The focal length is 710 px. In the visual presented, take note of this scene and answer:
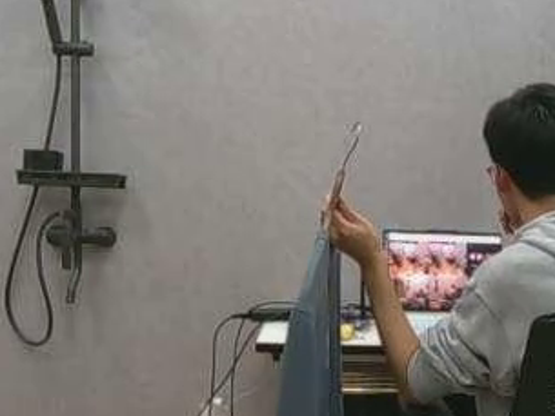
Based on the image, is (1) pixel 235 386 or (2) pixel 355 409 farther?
(1) pixel 235 386

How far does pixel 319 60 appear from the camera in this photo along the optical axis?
217.5cm

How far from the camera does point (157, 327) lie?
221.5 cm

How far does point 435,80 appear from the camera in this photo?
215.5 centimetres

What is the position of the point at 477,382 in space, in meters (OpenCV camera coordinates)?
(0.329, 0.287, 1.125)

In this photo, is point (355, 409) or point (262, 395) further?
point (262, 395)

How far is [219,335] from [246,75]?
78.4 centimetres

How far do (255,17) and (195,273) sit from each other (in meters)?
0.78

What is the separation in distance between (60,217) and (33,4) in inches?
24.07

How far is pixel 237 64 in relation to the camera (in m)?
2.19

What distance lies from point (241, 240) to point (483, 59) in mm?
913

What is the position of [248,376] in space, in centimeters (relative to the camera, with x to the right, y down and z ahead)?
(-8.8, 52.0, 218.4)

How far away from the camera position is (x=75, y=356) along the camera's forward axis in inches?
87.85

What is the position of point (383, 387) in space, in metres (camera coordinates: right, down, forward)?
(0.253, 0.434, 1.673)

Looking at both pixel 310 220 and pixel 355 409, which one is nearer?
pixel 355 409

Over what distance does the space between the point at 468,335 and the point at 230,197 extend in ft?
3.89

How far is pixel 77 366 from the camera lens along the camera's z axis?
2.23 m

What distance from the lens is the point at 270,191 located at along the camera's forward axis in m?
2.19

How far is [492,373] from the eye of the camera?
110.1cm

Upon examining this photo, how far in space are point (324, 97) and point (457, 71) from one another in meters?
0.41

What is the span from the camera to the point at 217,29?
2194 millimetres
